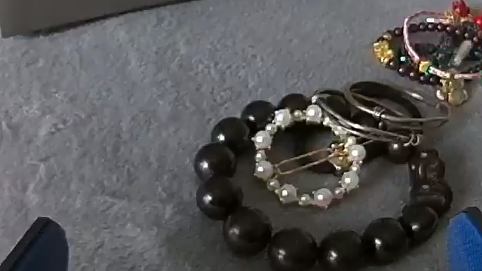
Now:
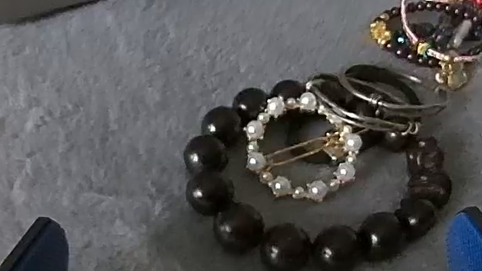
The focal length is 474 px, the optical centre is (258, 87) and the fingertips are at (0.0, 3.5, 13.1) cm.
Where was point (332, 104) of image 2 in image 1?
[338, 116]
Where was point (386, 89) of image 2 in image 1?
[389, 104]
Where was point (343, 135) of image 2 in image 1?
[347, 146]
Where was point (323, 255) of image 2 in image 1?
[329, 258]
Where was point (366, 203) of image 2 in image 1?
[370, 210]
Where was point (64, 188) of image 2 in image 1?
[77, 192]
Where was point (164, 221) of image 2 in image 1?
[175, 224]
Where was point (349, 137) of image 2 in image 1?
[353, 147]
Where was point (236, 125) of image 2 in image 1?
[244, 135]
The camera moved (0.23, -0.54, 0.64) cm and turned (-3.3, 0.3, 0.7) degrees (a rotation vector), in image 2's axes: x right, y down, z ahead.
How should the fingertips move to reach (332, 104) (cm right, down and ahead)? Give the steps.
Match in image 1: (338, 116)
Lens distortion: small
With the camera's turn undone = (338, 116) rotated by (3.3, -0.3, -0.7) degrees = (335, 88)
Shift in y = 88 − 104 = -16 px
Pixels from centre = 88 − 87 = 1 px
Depth = (focal length × move down − pixels from centre × move ahead) ÷ shift = (474 × (-0.54) − 1 × 0.64) ÷ (-16) = (-255.96 − 0.64) ÷ (-16) = -256.6 ÷ (-16) = 16.0 cm
Right of the camera = (x − centre x) × depth ÷ focal length = (332 − 258) × 16.0 ÷ 474 = 2.5 cm
Down from the camera = (y − centre y) × depth ÷ focal length = (104 − 87) × 16.0 ÷ 474 = 0.6 cm
From the fingertips = (right, down, depth) − fingertips = (2.5, 0.6, 16.0) − (0.0, 3.5, 13.1) = (2.5, -2.9, 2.9) cm
Between the fingers? no
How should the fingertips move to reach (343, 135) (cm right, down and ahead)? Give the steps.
Match in image 1: (347, 146)
Lens distortion: small
With the camera's turn undone = (347, 146) rotated by (3.3, -0.3, -0.7) degrees = (345, 117)
Shift in y = 117 − 135 = -18 px
Pixels from centre = 117 − 87 = 30 px
Depth = (focal length × move down − pixels from centre × move ahead) ÷ shift = (474 × (-0.54) − 30 × 0.64) ÷ (-18) = (-255.96 − 19.2) ÷ (-18) = -275.16 ÷ (-18) = 15.3 cm
Right of the camera = (x − centre x) × depth ÷ focal length = (343 − 258) × 15.3 ÷ 474 = 2.7 cm
Down from the camera = (y − centre y) × depth ÷ focal length = (135 − 87) × 15.3 ÷ 474 = 1.5 cm
From the fingertips = (right, down, depth) − fingertips = (2.7, 1.5, 15.3) − (0.0, 3.5, 13.1) = (2.7, -2.0, 2.2) cm
Between the fingers? no
